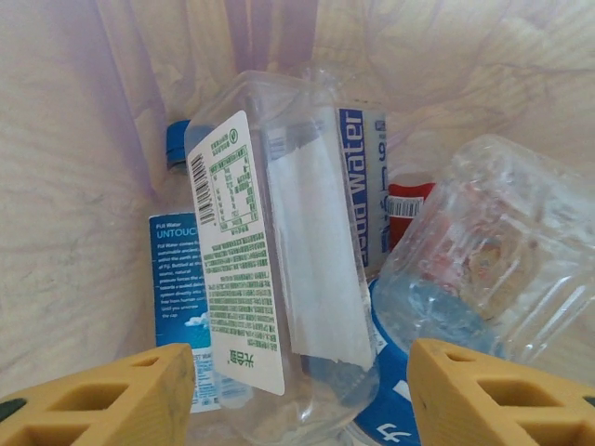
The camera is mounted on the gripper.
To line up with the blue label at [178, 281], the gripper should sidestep left.
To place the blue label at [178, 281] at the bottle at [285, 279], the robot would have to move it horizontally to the right in the image.
